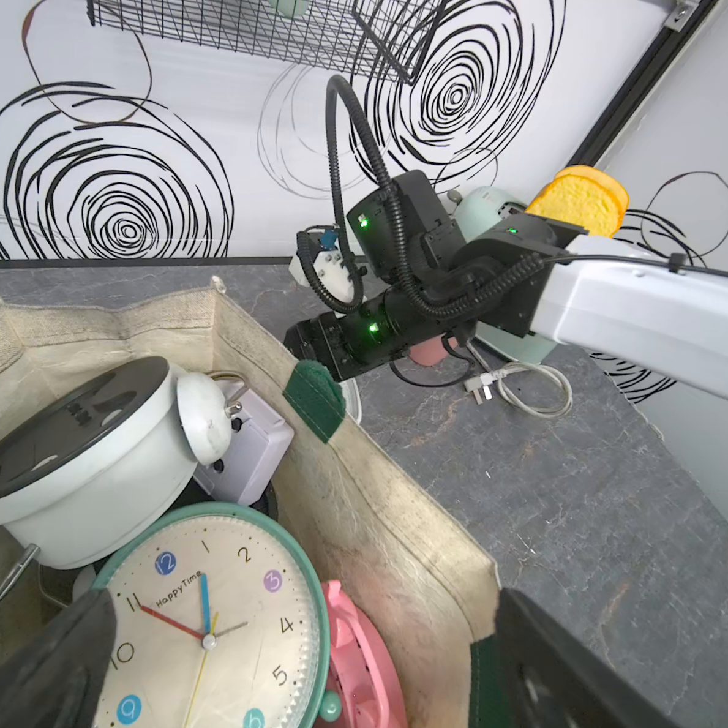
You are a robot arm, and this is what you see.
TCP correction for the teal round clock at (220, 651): left: 42 millimeters, down: 121 millimeters
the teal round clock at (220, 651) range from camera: 205 millimeters
